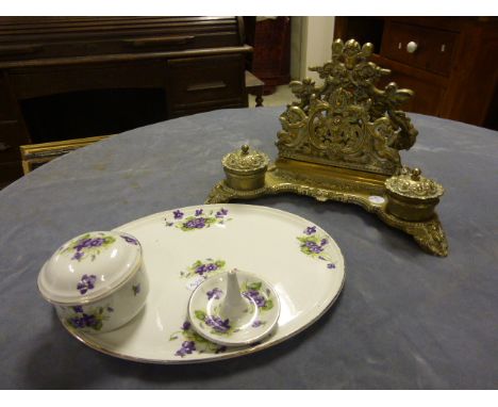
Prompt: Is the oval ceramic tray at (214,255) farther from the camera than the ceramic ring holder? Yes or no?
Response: Yes.

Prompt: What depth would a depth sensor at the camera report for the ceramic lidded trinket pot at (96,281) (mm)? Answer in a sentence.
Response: From where the picture was taken, the ceramic lidded trinket pot at (96,281) is about 465 millimetres away.

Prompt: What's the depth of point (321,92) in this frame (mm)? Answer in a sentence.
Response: Along the camera's viewing axis, point (321,92) is 676 millimetres out.

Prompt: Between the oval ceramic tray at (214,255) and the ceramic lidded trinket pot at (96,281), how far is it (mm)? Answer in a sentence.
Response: Going straight from the ceramic lidded trinket pot at (96,281) to the oval ceramic tray at (214,255) covers 154 millimetres.

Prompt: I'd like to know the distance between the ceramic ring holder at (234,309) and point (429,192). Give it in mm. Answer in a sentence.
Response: Taking depth into account, the ceramic ring holder at (234,309) and point (429,192) are 252 millimetres apart.

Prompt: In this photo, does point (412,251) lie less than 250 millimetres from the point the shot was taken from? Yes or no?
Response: No.

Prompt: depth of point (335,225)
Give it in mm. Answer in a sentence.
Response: The z-distance from the camera to point (335,225) is 642 millimetres.

